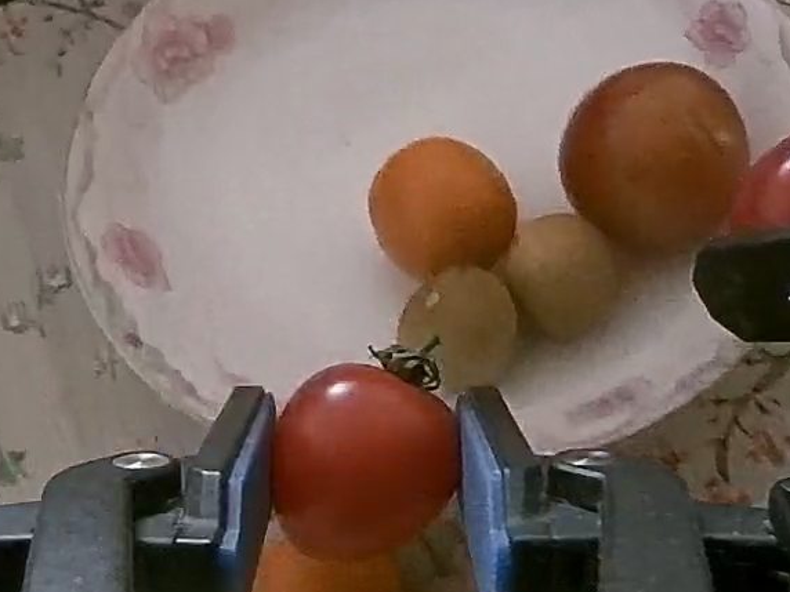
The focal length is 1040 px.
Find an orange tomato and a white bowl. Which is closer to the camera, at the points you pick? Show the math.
Orange tomato: pixel (444, 206), depth ≈ 22.5 cm
White bowl: pixel (374, 18), depth ≈ 29.6 cm
Depths: 22.5 < 29.6
Answer: orange tomato
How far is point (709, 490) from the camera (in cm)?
20.6
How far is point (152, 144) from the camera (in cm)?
26.5
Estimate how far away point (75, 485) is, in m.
0.102
